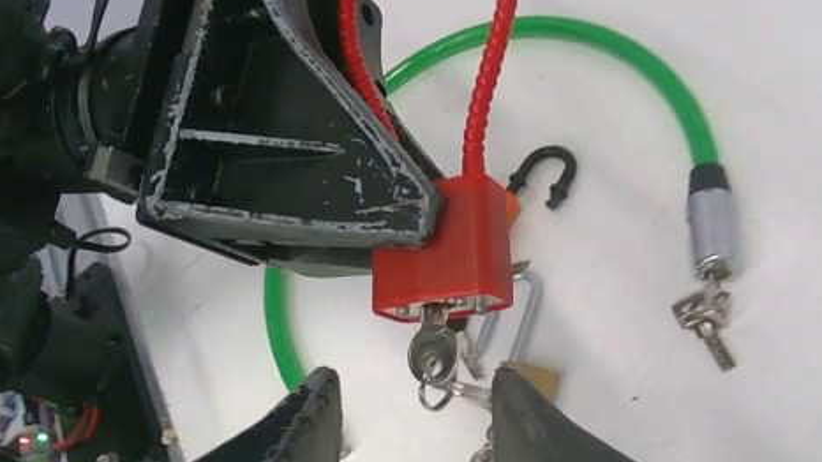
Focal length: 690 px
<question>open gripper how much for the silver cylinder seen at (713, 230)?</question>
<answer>I'd estimate 2.0 cm.</answer>
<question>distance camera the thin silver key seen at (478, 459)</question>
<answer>33.3 cm from the camera.</answer>
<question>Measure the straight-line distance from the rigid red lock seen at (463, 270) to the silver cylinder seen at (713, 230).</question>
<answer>They're about 20.0 cm apart.</answer>
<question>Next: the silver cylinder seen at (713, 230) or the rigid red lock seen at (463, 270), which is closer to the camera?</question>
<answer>Looks like the rigid red lock.</answer>
